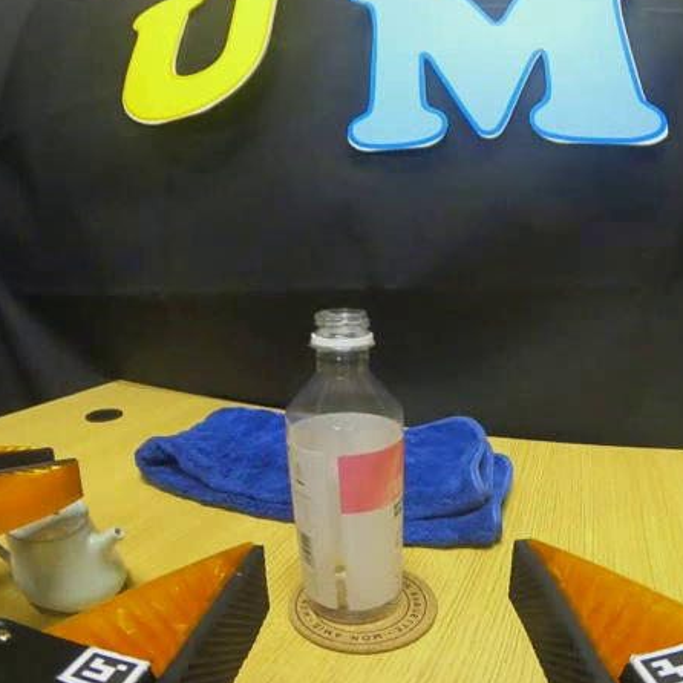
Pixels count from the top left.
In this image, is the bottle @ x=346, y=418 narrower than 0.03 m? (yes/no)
No
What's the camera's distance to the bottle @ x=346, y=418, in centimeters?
It's roughly 21.0 cm from the lens.
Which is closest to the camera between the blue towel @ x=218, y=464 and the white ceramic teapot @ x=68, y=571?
The white ceramic teapot is closer to the camera.
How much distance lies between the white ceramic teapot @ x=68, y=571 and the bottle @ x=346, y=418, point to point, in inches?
Around 7.9 in, point to point.
